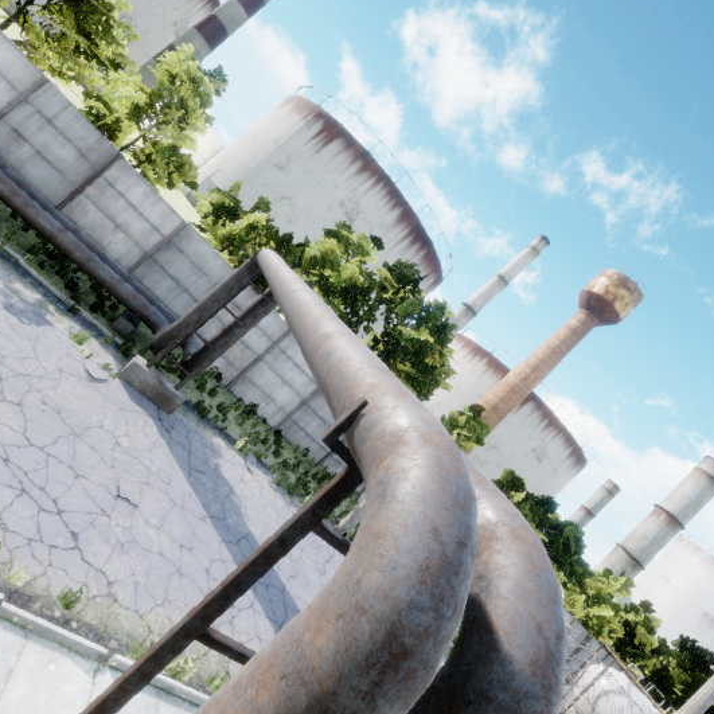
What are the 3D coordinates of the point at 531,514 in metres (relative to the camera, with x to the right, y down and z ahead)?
(11.50, 10.20, 28.37)

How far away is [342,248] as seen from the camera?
25.2 meters

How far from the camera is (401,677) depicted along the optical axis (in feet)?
5.72

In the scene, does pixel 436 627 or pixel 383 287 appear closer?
pixel 436 627

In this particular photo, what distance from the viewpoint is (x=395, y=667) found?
5.68ft

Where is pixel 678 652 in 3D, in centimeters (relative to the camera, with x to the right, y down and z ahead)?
(2434, 2222, 3291)

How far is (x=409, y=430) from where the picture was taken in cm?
240

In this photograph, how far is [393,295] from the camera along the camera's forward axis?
72.5ft

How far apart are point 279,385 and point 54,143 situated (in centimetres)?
1169

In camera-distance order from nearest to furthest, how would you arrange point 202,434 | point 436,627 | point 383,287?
point 436,627, point 202,434, point 383,287

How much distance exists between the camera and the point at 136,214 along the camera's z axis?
50.7ft

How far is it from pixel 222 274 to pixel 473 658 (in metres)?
16.6

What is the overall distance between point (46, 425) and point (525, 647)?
30.0 feet

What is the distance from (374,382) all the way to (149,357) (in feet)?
44.6

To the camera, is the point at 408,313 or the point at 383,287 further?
the point at 383,287

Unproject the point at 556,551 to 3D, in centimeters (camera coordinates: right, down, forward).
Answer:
(1535, 1485, 3338)

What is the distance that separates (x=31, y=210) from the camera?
1230cm

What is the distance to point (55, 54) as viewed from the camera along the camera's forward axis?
1715 centimetres

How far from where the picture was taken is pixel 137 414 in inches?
450

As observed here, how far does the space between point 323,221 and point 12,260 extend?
6947 cm

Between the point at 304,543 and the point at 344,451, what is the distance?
12.3 metres

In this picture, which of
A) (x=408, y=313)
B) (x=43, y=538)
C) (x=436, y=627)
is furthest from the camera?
(x=408, y=313)
